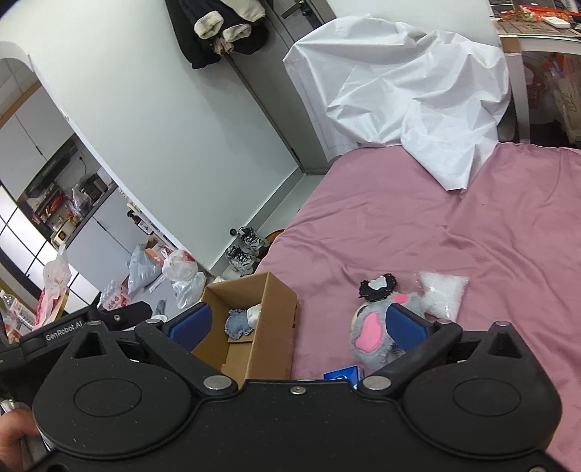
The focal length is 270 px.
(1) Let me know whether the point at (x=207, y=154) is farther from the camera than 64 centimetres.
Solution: yep
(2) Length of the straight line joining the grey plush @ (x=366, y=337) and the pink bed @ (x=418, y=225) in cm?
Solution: around 23.2 centimetres
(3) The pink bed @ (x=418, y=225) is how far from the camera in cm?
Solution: around 42.3 centimetres
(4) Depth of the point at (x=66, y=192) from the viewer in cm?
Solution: around 189.4 centimetres
